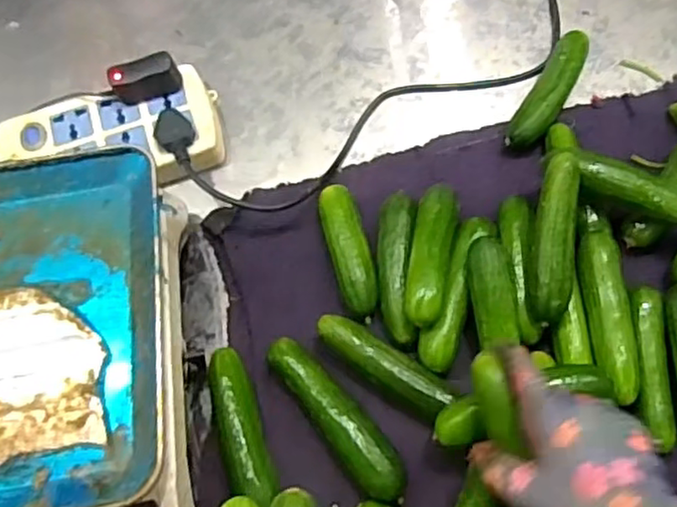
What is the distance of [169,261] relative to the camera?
1.584 ft

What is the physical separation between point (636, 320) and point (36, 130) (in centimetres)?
51.8

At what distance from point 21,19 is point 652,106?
0.624 meters

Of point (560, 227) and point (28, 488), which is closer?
point (28, 488)

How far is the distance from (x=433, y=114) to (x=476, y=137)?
47mm

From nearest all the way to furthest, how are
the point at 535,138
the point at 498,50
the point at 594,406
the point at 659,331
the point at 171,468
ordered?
the point at 594,406
the point at 171,468
the point at 659,331
the point at 535,138
the point at 498,50

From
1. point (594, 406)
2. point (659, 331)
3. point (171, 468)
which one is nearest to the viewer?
point (594, 406)

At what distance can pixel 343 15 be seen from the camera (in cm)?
63.5

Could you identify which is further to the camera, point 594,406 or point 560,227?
point 560,227

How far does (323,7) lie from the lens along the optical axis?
640 millimetres

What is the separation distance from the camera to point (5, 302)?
0.456 m

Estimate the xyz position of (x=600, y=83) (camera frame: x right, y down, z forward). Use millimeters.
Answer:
(246, -160, 580)

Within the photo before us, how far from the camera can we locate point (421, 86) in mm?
601

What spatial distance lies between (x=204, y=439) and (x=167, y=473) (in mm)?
83

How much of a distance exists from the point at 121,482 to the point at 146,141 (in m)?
0.286

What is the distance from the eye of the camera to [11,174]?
478 mm

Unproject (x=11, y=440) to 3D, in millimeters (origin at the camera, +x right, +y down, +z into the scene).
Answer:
(-192, 109, 421)

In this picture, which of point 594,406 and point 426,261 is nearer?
point 594,406

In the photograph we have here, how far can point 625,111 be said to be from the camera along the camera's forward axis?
56.3cm

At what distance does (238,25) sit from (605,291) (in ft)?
1.397

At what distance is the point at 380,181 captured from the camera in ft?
1.865

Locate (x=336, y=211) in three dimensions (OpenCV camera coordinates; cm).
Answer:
(0.0, -3.5, 52.2)

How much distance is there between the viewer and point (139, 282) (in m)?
0.452
